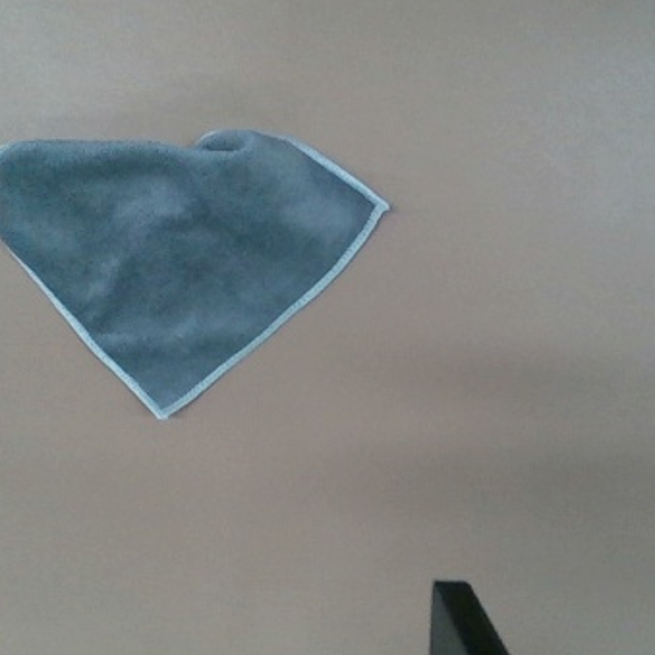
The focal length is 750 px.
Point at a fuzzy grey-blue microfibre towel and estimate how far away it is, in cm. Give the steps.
Position in the image: (174, 254)
Edges: (57, 306), (260, 133)
Size in pixels = sqrt((260 - 57)^2 + (306 - 133)^2) = 267 px
Actual size ≈ 20.0 cm
Depth = focal length * actual size / size in pixels = 750 * 20.0 / 267 = 56.2 cm
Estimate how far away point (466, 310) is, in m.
0.569
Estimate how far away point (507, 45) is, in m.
0.532
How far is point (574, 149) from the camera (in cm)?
54.6
